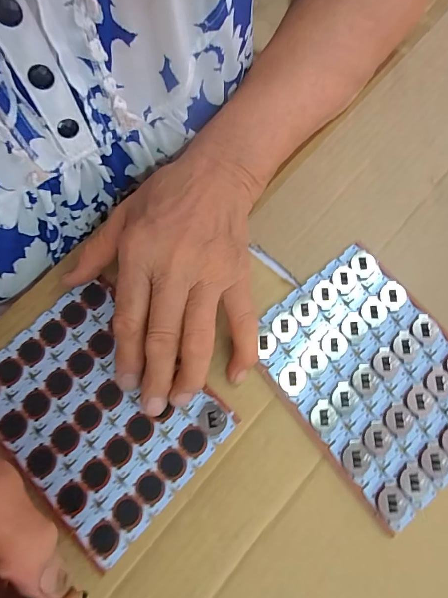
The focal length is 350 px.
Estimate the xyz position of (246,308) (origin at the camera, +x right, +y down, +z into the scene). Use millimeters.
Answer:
(14, 6, 217)

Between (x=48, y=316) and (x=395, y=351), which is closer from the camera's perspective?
(x=395, y=351)

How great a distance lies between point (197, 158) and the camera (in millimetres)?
230

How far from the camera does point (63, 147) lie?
0.689ft

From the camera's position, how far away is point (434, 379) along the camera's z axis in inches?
8.70

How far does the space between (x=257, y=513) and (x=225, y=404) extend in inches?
2.61

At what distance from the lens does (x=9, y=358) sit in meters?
0.250

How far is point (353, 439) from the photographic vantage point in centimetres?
21.6

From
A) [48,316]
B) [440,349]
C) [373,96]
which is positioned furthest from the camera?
[373,96]

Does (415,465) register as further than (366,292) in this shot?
No

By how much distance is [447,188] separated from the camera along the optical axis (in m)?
0.258

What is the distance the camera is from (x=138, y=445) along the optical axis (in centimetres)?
22.9

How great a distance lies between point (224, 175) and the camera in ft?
0.752

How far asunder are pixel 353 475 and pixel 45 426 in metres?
0.195

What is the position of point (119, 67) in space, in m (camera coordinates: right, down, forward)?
(-0.057, -0.128, 0.197)

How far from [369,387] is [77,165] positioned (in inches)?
9.09

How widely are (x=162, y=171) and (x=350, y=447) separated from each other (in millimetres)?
212

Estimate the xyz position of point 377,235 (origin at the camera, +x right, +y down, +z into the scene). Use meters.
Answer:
(0.115, -0.048, 0.256)

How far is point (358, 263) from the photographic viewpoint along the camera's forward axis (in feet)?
0.804

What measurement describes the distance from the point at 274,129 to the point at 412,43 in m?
0.187

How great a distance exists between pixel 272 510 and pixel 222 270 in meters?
0.149

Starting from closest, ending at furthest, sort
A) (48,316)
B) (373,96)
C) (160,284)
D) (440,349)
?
1. (160,284)
2. (440,349)
3. (48,316)
4. (373,96)
